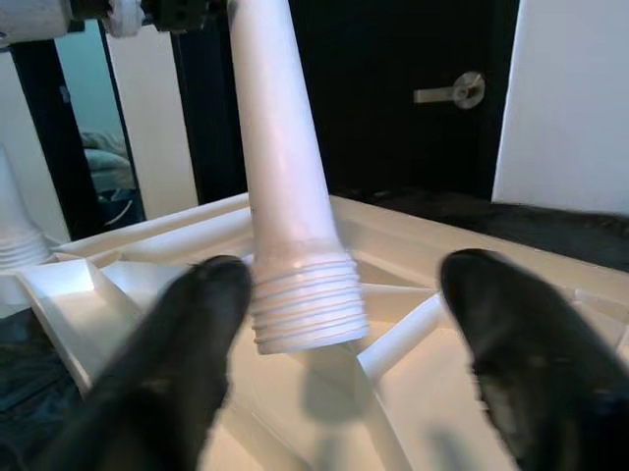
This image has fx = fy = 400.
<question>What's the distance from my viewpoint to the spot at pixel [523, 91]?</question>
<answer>630 mm</answer>
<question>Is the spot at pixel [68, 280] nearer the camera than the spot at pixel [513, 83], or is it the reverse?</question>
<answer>the spot at pixel [68, 280]</answer>
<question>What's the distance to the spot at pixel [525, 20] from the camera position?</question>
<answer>608 mm</answer>
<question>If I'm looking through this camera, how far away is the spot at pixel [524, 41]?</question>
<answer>614 mm</answer>
